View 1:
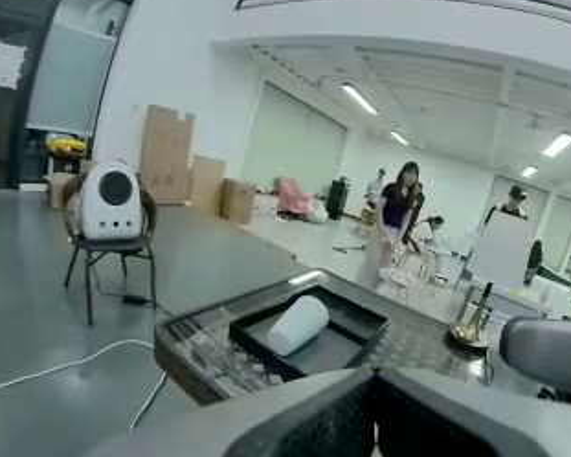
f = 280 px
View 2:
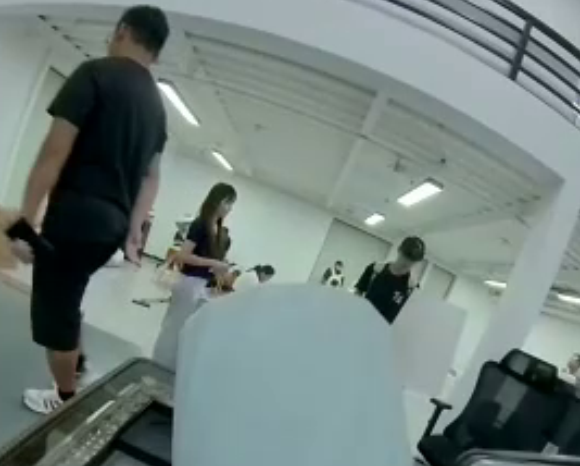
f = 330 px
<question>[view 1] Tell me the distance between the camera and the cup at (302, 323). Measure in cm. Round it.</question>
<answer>50 centimetres</answer>
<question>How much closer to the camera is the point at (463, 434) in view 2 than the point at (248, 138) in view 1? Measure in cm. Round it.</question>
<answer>345 centimetres</answer>
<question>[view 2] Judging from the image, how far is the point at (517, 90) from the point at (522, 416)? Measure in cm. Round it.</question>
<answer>219 centimetres</answer>
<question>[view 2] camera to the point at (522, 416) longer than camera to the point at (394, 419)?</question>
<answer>yes</answer>
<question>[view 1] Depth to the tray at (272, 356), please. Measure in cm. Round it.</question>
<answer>46 centimetres</answer>
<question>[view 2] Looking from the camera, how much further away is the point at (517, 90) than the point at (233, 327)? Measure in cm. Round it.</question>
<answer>205 centimetres</answer>
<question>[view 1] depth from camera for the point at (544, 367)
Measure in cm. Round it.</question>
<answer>7 centimetres</answer>
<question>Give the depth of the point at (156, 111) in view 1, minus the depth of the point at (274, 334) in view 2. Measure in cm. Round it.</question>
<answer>332 centimetres</answer>
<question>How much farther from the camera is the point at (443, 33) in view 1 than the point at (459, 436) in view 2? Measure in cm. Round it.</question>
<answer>37 centimetres</answer>
